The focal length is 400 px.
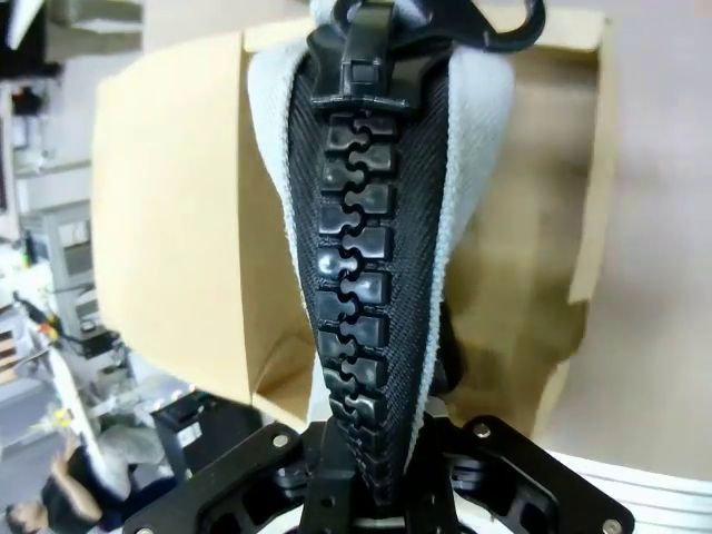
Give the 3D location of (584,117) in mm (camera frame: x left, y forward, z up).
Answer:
(-123, 184, 84)

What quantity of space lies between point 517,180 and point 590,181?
42mm

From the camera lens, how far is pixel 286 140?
0.252 ft

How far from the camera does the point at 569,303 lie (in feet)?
0.707

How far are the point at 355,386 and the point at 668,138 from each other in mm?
206

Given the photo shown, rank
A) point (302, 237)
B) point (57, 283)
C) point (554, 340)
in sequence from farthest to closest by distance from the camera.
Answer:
point (57, 283) > point (554, 340) > point (302, 237)

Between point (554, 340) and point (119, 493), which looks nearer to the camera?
point (554, 340)

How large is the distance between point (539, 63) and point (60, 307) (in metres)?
1.725

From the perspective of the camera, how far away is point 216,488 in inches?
3.30

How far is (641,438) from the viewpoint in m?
0.204

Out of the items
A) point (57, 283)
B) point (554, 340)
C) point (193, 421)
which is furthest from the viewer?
point (193, 421)

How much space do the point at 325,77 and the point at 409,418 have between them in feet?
0.228

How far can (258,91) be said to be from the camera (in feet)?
0.272

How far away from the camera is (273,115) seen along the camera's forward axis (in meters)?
0.079

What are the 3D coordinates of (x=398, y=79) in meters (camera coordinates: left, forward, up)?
(-0.008, 0.071, 0.037)

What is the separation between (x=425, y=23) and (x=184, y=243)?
0.735 feet

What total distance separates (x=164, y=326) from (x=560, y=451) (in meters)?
0.304

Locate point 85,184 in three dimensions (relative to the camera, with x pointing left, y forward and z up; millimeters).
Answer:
(1863, 2325, 620)

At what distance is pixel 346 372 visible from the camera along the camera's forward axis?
7.6 centimetres

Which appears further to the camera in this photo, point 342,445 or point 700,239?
point 700,239

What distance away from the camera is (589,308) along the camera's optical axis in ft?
0.687

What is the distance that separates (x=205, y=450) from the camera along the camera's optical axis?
1.653m

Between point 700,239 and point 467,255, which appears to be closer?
point 700,239
